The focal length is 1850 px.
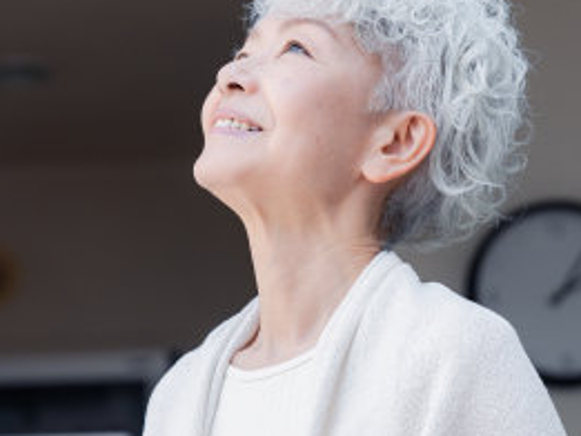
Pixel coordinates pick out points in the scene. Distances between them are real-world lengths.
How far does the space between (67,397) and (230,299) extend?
626mm

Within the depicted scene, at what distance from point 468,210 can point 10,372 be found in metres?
4.39

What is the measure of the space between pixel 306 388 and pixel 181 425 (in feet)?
0.40

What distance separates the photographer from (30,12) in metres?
4.40

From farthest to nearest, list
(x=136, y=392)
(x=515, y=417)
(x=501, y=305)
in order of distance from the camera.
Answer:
(x=136, y=392)
(x=501, y=305)
(x=515, y=417)

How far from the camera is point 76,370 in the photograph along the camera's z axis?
5.93 metres

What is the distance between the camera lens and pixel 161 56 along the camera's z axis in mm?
4782

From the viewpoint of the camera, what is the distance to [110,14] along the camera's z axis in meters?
4.46

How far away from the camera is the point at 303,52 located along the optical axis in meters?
1.64

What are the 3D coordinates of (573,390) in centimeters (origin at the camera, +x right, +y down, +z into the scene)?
(64, 39, 425)

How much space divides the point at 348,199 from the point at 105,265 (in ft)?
14.1

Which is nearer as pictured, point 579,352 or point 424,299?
point 424,299

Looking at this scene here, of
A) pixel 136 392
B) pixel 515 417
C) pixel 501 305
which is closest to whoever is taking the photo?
pixel 515 417

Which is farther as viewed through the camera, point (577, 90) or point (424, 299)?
point (577, 90)

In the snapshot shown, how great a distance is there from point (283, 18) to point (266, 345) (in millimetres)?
294

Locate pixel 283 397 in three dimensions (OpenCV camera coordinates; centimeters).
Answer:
(-1, 15, 152)

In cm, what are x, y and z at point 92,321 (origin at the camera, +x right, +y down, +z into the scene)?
(-62, 33, 581)

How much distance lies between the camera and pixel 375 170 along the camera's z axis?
1.60 metres

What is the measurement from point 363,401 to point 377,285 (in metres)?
0.12

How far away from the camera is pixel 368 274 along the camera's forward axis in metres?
1.52

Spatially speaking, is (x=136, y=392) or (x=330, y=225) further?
(x=136, y=392)

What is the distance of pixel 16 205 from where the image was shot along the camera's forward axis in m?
5.78

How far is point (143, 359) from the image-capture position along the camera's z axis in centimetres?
588
